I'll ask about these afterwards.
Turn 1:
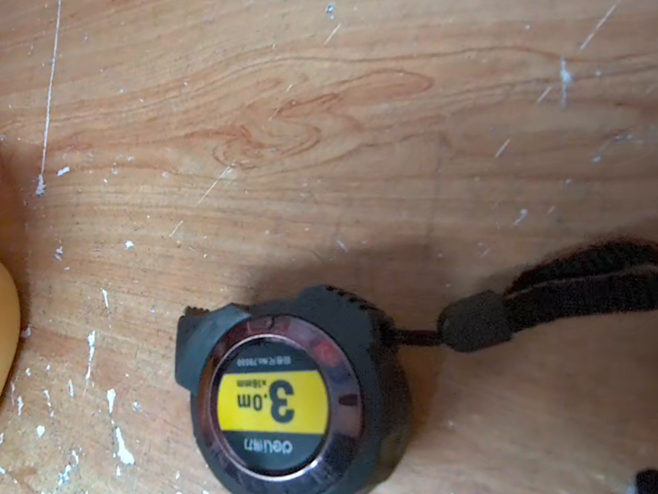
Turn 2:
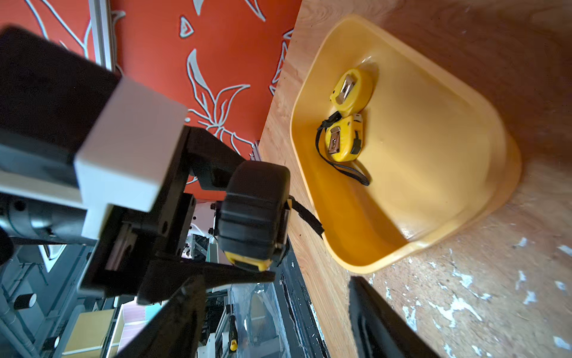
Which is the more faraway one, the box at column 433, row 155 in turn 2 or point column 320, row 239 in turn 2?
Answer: My answer is point column 320, row 239 in turn 2.
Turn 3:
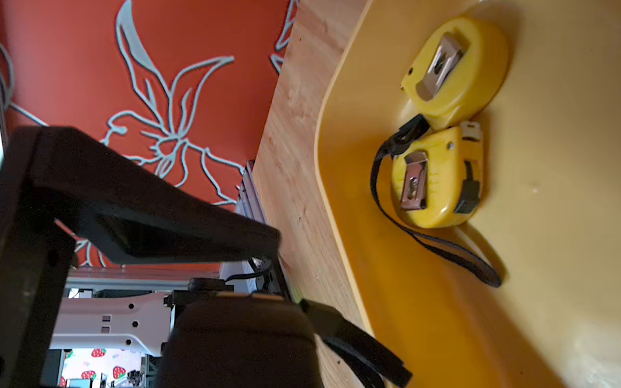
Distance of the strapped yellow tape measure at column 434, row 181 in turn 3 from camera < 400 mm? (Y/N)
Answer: Y
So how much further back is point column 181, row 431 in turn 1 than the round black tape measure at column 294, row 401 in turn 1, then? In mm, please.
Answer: Just about 52 mm.
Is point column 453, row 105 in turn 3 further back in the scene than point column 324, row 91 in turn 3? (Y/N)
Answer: N
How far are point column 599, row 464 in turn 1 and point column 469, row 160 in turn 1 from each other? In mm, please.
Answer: About 81 mm, straight-line.
